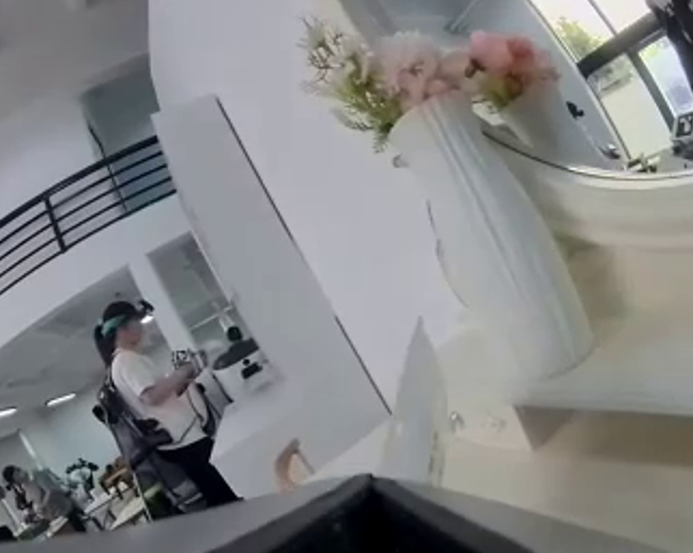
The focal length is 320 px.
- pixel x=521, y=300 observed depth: 228 mm
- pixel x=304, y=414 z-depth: 1021 mm
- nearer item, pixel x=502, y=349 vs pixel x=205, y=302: pixel x=502, y=349
